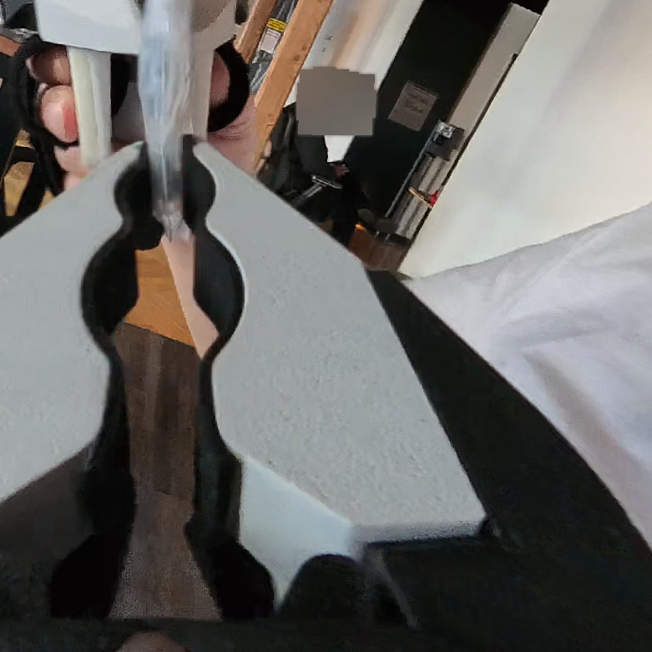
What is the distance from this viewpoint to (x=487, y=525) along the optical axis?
7.4 centimetres

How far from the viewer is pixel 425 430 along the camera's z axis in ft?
0.263

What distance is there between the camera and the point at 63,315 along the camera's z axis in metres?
0.084

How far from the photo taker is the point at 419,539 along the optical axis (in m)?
0.071

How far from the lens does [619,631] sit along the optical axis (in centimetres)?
6.8

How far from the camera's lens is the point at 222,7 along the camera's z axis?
176 mm
